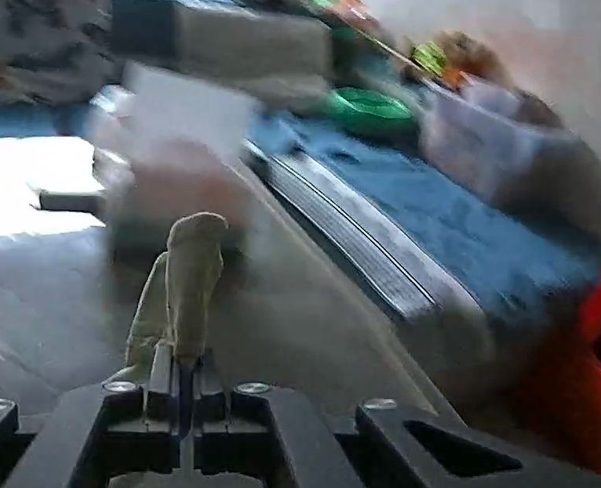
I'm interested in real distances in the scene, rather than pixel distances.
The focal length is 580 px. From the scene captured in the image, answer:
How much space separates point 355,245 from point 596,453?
2.474 ft

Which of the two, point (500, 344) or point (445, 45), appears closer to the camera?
point (500, 344)

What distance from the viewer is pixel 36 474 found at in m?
0.063

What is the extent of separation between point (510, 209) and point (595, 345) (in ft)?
1.702

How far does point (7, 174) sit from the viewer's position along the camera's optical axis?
1.793 feet

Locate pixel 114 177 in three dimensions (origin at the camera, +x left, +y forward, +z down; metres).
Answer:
(0.145, 0.437, -0.052)

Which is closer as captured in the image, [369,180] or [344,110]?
[369,180]

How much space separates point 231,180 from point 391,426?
41.4cm

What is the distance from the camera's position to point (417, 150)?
6.242 ft

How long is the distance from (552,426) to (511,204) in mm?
629

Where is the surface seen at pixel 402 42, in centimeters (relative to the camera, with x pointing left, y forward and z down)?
(-44.7, 230.6, -82.5)

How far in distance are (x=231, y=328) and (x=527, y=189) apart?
4.558ft

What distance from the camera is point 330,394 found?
372mm

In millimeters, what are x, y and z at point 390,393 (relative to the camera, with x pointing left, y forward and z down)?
(-63, 384, 101)

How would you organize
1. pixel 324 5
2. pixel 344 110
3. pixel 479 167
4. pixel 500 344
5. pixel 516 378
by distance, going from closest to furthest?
pixel 500 344 < pixel 516 378 < pixel 479 167 < pixel 344 110 < pixel 324 5

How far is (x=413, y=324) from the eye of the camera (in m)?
1.154

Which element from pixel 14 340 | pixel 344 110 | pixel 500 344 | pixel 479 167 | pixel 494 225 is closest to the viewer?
pixel 14 340

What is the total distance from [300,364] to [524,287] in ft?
3.187

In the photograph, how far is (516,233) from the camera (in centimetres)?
146.9

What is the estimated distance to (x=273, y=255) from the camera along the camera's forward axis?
513mm

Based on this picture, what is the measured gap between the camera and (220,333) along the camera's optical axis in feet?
1.324

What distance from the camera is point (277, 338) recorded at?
41.2 centimetres

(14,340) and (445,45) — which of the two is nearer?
(14,340)
